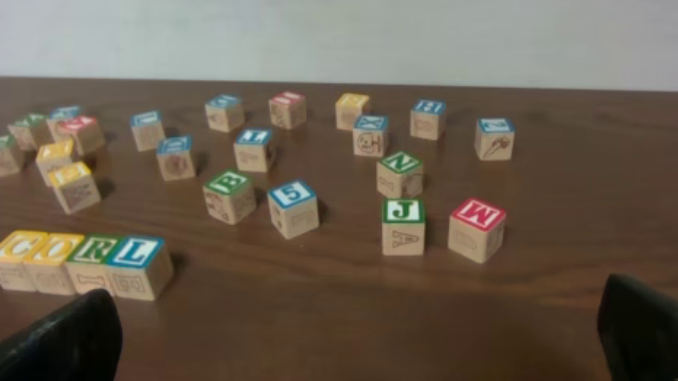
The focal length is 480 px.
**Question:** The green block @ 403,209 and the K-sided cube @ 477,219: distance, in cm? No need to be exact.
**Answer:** About 5 centimeters.

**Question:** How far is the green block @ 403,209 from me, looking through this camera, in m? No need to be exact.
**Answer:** About 0.35 meters.

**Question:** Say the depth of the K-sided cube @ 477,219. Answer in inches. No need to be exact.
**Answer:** About 13 inches.

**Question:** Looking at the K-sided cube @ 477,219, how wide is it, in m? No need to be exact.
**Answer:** About 0.04 meters.

